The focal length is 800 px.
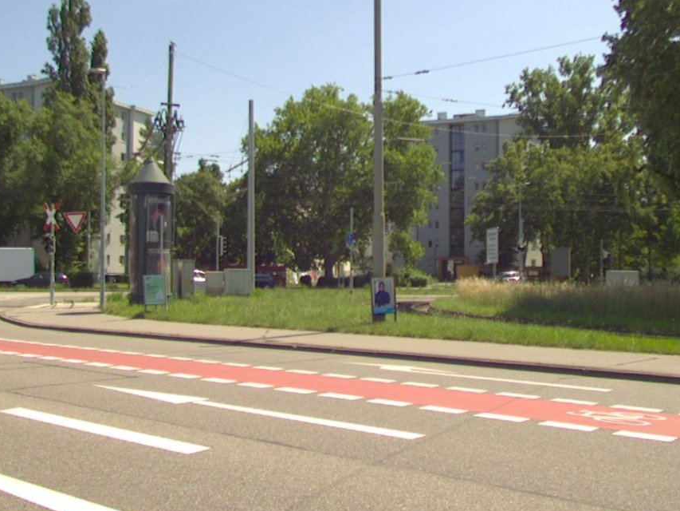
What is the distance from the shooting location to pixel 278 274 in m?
79.5

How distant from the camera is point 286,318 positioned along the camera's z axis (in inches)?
848

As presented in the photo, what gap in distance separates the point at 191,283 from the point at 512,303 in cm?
1241

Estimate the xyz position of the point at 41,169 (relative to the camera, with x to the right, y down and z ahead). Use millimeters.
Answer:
(-25388, -7111, 66317)

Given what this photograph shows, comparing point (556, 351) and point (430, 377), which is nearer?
point (430, 377)

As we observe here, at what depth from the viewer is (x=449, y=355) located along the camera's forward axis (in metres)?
14.4

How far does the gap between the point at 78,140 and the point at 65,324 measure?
50963 millimetres

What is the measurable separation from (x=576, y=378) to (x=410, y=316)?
930cm

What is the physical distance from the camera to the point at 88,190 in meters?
65.3

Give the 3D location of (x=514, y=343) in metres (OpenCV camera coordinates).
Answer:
(3.42, 1.68, 15.89)

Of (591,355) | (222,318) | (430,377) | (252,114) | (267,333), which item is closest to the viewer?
(430,377)

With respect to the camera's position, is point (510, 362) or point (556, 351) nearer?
point (510, 362)

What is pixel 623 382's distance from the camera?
11.6 m

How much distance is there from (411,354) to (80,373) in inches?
235

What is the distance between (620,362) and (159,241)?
722 inches

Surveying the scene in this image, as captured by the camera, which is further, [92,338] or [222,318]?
[222,318]

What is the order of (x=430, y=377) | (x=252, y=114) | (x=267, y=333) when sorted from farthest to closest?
(x=252, y=114), (x=267, y=333), (x=430, y=377)

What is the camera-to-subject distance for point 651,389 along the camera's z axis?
1084cm

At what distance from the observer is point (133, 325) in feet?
73.8

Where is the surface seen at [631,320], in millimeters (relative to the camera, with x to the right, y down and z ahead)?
(7269, 1582, 20339)

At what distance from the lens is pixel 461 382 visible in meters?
11.2

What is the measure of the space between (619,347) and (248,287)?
22.0 m

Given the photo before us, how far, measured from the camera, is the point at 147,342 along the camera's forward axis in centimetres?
1818
